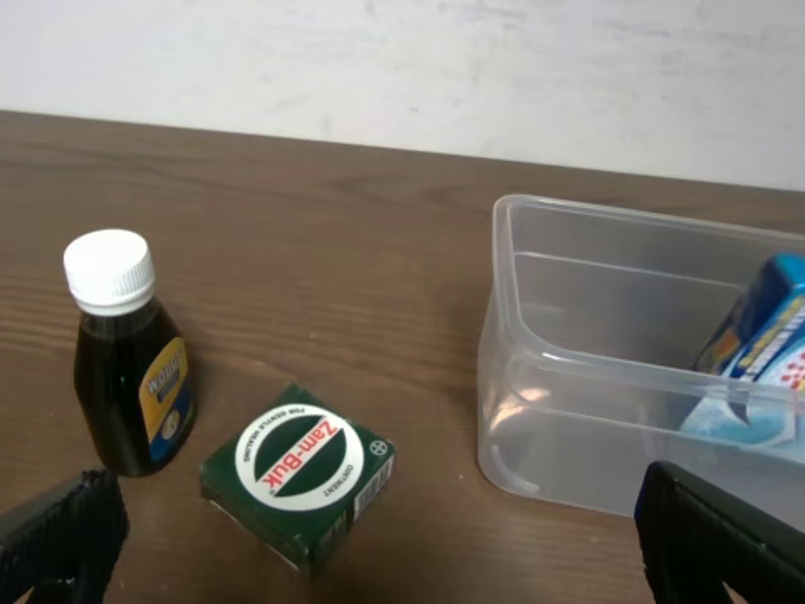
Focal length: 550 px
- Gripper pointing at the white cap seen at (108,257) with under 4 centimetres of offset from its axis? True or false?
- false
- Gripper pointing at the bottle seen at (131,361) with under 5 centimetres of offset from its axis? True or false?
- false
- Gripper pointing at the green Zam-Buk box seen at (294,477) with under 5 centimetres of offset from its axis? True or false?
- false
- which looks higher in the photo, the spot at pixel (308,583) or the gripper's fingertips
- the gripper's fingertips
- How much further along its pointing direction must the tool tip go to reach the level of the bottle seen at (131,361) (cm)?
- about 11.2 centimetres
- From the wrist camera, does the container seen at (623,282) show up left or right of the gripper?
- right
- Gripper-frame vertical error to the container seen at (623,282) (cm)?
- 5.3 centimetres down
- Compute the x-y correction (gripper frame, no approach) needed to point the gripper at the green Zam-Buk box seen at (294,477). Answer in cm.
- 3.1 centimetres to the left, then 9.5 centimetres down
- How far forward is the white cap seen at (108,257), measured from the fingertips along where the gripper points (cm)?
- about 11.7 centimetres
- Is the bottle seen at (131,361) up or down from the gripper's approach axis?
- down
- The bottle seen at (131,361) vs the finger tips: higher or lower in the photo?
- higher
